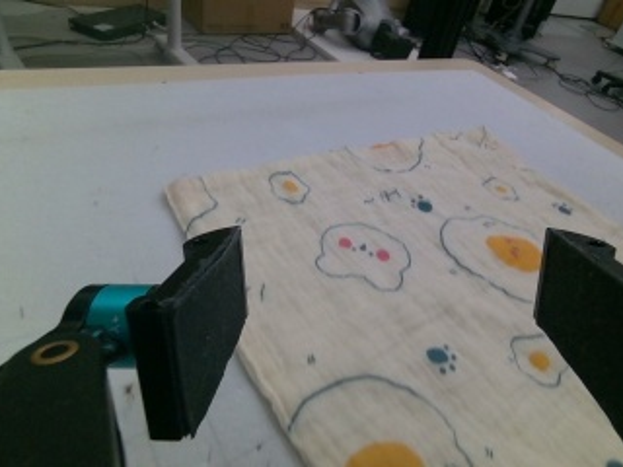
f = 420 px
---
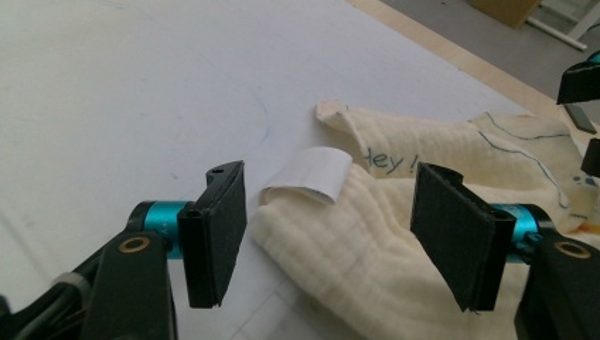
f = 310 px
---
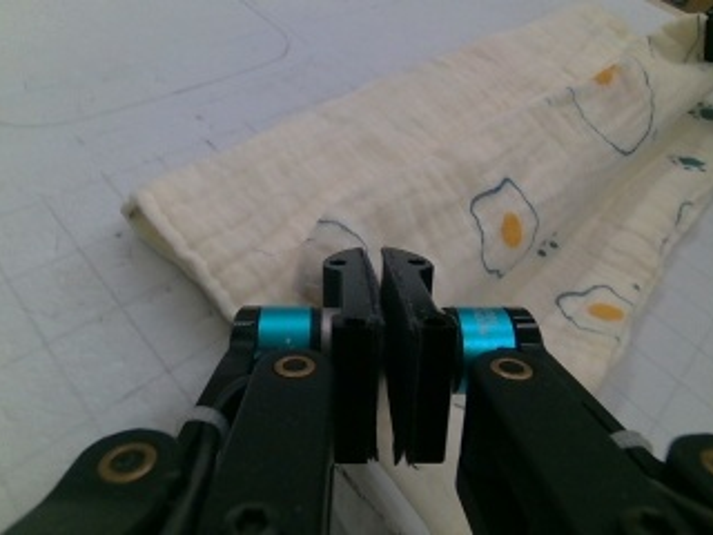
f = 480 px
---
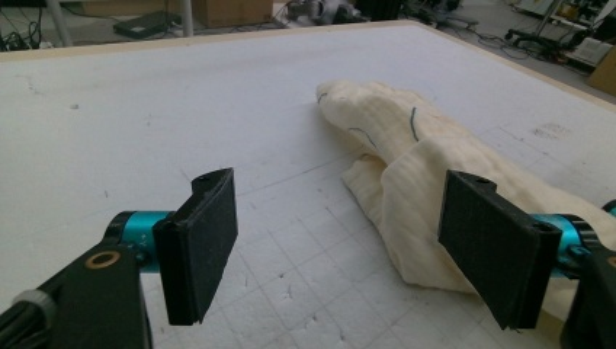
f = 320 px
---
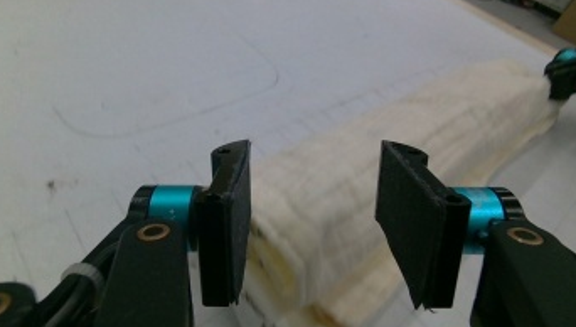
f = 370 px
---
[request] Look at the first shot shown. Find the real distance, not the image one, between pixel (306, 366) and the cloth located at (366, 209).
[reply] My estimate is 12.0cm.
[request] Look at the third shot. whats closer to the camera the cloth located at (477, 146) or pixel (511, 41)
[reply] It looks like the cloth located at (477, 146) is nearer.
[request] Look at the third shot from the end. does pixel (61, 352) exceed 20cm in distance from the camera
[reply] no
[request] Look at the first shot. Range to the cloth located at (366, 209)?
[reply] 26.8cm from the camera.
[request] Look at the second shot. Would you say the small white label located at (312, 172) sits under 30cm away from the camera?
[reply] yes
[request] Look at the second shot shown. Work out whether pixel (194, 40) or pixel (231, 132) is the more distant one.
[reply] Pixel (194, 40) is the more distant one.
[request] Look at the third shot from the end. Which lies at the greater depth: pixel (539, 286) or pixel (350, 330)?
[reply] Pixel (539, 286) is further.
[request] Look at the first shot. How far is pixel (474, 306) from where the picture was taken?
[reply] 22.0cm from the camera.
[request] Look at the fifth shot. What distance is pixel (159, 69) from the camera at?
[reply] 23.2cm, roughly.
